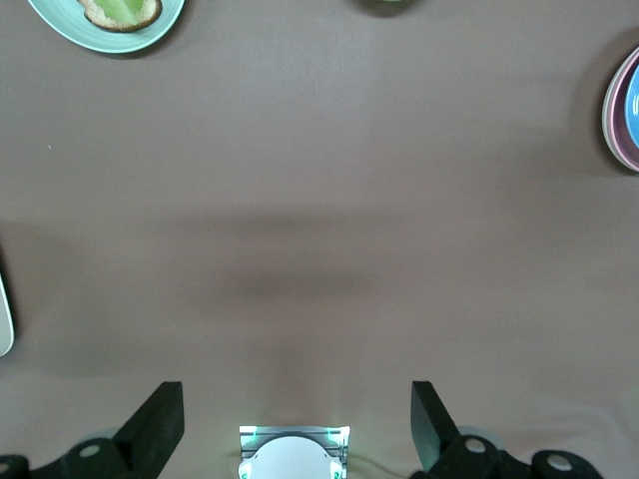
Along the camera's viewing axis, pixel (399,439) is 70.9 centimeters out.
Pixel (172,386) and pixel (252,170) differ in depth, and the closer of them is pixel (172,386).
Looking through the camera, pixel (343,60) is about 51.3 centimeters away.
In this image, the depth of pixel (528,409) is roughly 70.4 centimeters.
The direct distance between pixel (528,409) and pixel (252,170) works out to 64.8 centimeters.
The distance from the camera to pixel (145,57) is 49.9 centimeters.
